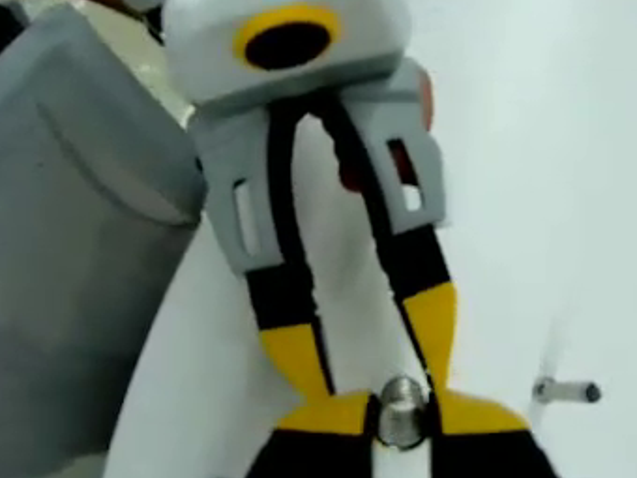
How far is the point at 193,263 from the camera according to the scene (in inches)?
9.83

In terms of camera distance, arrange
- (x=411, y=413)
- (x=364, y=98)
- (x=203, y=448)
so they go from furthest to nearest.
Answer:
(x=203, y=448), (x=364, y=98), (x=411, y=413)

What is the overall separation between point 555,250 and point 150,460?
0.979 feet

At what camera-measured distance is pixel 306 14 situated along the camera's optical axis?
82 millimetres

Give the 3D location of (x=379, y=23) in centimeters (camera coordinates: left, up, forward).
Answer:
(-1.4, 5.7, 9.3)

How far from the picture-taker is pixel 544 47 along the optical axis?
27.9 cm

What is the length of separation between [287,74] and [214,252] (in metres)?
0.157

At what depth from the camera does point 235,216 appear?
0.141 metres

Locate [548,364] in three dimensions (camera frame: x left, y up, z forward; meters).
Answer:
(-0.134, -0.080, 0.201)

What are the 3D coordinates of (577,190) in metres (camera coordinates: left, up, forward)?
(-0.181, 0.033, 0.233)

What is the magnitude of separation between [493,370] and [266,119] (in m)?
0.183

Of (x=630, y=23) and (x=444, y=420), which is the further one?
(x=630, y=23)

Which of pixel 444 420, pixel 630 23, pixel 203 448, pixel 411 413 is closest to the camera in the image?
pixel 444 420

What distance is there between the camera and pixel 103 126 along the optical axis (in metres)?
0.203

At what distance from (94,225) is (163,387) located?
0.118m

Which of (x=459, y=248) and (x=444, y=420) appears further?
(x=459, y=248)

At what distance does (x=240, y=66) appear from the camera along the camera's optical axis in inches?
3.98

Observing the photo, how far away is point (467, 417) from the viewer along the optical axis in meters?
0.087

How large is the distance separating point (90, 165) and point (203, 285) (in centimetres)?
11.6

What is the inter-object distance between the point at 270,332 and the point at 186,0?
0.111m

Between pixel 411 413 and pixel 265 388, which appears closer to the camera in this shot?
pixel 411 413

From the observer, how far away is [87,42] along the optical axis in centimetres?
16.6

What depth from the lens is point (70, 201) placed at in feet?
0.753
